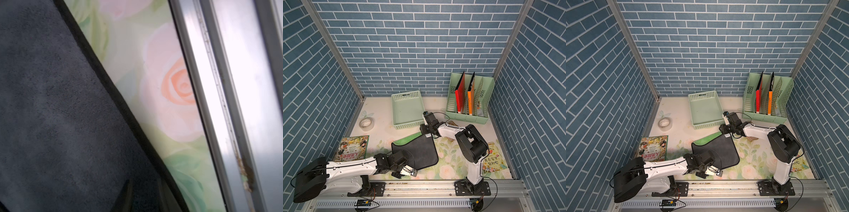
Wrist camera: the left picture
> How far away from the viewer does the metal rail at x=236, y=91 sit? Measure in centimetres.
7.7 cm
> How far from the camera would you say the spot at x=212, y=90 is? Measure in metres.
0.081 m
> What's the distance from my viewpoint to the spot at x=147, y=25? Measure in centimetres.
9.0 cm
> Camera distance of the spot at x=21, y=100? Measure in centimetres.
13.5 cm
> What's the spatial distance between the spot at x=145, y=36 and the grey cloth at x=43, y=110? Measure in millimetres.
126 mm
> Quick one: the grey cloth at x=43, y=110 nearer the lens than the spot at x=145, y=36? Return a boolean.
false
